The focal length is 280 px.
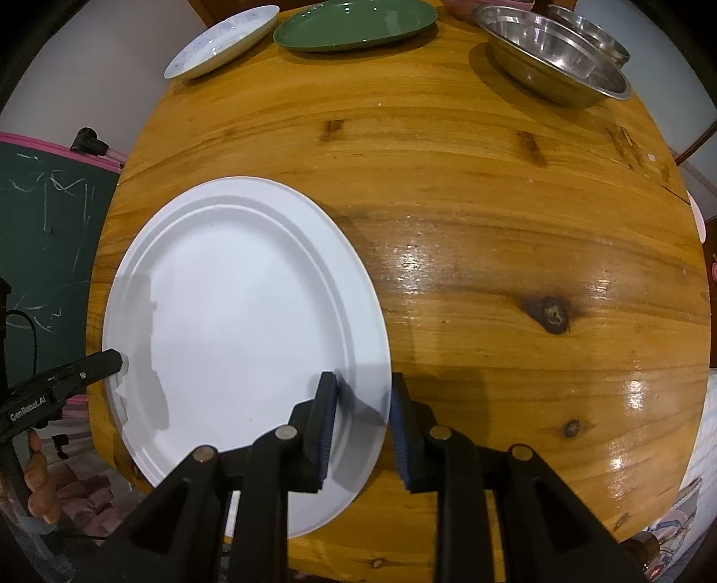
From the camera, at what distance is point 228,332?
14.6 cm

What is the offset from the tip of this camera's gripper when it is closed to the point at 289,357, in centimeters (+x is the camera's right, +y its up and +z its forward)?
(-3.7, 1.2, 0.7)

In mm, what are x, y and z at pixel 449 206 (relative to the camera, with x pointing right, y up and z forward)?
(51, 58, 140)

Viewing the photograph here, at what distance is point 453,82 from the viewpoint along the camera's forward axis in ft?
0.493

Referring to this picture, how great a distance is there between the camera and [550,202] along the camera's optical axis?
0.130 metres

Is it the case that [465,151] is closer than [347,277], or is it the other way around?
[347,277]

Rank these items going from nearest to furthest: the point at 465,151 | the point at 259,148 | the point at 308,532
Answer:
the point at 308,532, the point at 465,151, the point at 259,148

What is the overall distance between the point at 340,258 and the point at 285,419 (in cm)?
8.8

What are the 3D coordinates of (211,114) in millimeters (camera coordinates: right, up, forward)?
(-146, 193, 190)

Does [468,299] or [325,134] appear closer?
[468,299]

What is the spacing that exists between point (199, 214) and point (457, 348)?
0.171 meters

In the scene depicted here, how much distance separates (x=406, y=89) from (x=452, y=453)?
0.224 metres

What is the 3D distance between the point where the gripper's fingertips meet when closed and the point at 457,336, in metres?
0.054

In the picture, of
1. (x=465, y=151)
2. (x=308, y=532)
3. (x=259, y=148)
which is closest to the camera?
(x=308, y=532)

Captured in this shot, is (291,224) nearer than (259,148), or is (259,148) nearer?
(291,224)

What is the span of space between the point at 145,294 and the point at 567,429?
297 millimetres

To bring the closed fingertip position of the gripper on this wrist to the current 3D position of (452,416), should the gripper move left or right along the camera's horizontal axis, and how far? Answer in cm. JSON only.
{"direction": "right", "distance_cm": 4.7}

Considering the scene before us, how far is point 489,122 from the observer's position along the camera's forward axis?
0.142m

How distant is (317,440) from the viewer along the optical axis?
7.4 cm

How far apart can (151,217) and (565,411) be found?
0.344 m

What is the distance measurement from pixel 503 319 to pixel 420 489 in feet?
0.321

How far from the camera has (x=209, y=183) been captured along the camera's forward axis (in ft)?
0.455

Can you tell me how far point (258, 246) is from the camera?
143mm

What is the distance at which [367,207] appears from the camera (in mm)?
148

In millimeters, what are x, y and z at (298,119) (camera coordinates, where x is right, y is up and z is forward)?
(-46, 142, 167)

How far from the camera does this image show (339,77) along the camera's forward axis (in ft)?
0.549

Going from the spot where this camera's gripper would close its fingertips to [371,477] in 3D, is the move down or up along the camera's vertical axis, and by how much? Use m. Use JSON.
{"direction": "down", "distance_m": 0.056}
